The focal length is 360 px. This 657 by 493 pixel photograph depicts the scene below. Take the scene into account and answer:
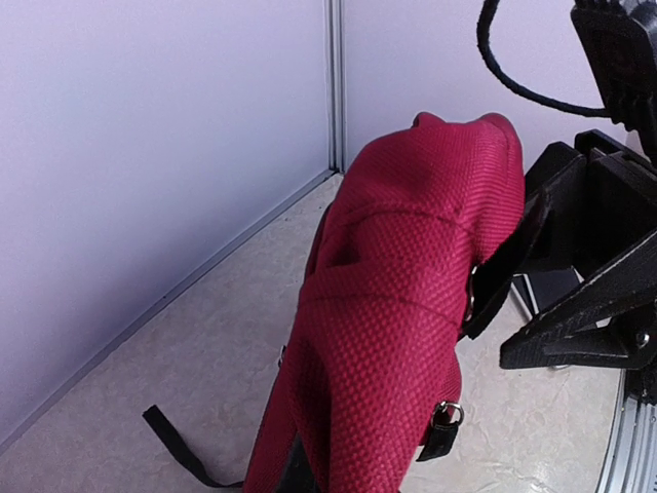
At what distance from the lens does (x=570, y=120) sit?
0.526 m

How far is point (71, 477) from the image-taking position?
335mm

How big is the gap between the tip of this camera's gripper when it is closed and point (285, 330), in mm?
450

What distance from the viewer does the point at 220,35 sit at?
1.599ft

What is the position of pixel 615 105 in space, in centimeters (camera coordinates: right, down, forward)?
(9.3, -4.6, 8.6)

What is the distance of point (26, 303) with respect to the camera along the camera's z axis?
37.4 centimetres

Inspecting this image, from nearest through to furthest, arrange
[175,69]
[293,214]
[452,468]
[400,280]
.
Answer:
[400,280], [452,468], [175,69], [293,214]

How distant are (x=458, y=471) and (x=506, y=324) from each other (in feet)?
0.829

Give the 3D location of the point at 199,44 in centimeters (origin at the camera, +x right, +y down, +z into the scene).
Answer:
(-19.6, -30.6, 46.6)

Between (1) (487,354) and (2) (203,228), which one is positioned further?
(2) (203,228)

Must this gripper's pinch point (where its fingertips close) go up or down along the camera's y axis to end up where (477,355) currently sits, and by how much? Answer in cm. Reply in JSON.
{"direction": "down", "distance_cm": 10.8}

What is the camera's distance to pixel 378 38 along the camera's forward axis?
2.157 feet

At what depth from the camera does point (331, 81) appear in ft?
2.495

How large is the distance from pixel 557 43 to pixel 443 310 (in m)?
0.647

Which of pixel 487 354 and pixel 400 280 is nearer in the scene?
pixel 400 280

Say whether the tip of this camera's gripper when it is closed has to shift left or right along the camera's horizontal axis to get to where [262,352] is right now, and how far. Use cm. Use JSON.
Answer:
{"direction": "left", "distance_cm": 9.8}

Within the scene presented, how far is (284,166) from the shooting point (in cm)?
75.9

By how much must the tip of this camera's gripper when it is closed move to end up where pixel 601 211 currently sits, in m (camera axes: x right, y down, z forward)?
(0.111, -0.066, 0.026)

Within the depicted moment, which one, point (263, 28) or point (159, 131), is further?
point (263, 28)

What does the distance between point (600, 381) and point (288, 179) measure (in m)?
0.718

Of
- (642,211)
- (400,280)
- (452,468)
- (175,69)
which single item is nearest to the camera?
(400,280)

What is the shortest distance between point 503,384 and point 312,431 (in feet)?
1.576

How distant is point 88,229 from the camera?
0.434 meters

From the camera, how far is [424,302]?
0.064 metres

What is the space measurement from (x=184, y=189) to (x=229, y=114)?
0.149 meters

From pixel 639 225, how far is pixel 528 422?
16.21 inches

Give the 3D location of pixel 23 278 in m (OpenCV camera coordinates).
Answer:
(-0.409, 0.042, 0.362)
